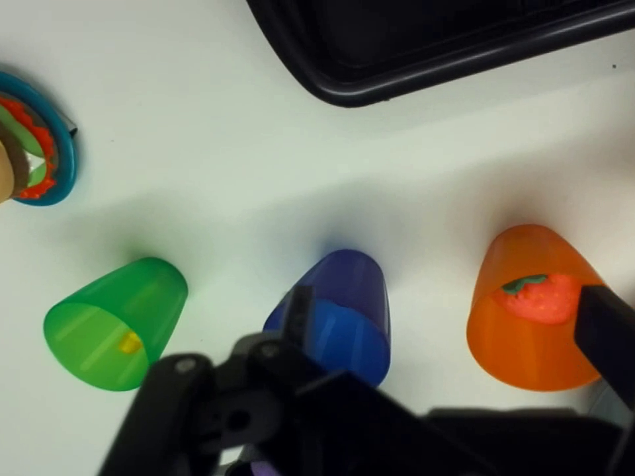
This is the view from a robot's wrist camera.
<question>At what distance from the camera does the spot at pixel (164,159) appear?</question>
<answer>The camera is 35 centimeters from the spot at pixel (164,159).</answer>
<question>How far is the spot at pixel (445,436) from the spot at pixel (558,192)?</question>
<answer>Roughly 25 centimeters in a straight line.</answer>
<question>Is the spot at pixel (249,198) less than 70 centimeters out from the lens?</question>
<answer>yes</answer>
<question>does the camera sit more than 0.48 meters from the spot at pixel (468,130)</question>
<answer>no</answer>
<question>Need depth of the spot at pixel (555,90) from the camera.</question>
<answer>About 26 centimeters.</answer>
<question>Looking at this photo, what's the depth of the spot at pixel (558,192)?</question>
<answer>Approximately 29 centimeters.</answer>
